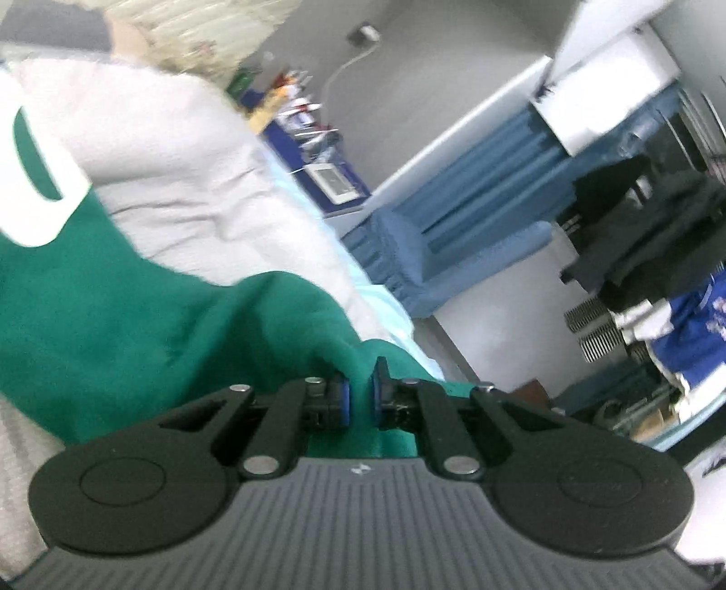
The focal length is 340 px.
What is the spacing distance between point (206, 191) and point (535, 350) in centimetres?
215.1

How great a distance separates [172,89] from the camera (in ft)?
1.00

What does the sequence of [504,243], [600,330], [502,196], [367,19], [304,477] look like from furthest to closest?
[502,196]
[600,330]
[504,243]
[367,19]
[304,477]

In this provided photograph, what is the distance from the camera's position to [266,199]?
1.420 ft

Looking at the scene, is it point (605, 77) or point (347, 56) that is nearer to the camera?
point (347, 56)

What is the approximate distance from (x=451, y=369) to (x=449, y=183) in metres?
1.10

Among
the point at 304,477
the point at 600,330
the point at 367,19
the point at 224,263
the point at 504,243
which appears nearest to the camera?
the point at 304,477

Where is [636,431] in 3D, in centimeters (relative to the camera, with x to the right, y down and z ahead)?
(120.3, 64.0, 103.6)

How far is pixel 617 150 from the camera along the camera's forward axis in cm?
125.6

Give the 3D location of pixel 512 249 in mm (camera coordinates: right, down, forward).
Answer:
(562, -139, 1199)

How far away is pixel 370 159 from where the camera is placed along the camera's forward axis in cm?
117.7

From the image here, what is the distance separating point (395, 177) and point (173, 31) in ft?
2.90

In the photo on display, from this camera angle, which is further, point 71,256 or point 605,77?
point 605,77

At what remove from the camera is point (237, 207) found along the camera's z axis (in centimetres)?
39.9

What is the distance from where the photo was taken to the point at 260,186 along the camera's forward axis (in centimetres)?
43.5

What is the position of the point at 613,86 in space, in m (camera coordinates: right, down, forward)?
(1.418, -1.136, 1.291)

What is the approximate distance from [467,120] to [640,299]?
2.937 ft

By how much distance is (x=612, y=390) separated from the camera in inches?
68.32

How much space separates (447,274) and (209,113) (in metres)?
1.07

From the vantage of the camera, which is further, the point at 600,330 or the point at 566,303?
the point at 566,303

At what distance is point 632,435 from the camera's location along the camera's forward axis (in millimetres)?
1046

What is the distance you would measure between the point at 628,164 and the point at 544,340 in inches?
47.31

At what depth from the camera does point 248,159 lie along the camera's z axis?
432 millimetres
